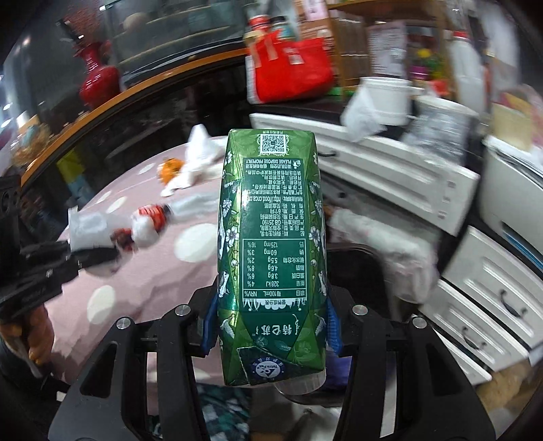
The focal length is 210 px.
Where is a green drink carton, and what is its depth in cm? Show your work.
Pixel: (272, 253)
Opposite edges: (217, 261), (325, 262)
Apparent size = sqrt((325 - 217)^2 + (262 - 261)^2) = 108 px
Real size ≈ 4.6 cm
Distance = focal length * real size / apparent size = 210 * 4.6 / 108 = 8.9 cm
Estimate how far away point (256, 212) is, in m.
0.09
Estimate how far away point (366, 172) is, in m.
0.46
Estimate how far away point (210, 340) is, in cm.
7.0
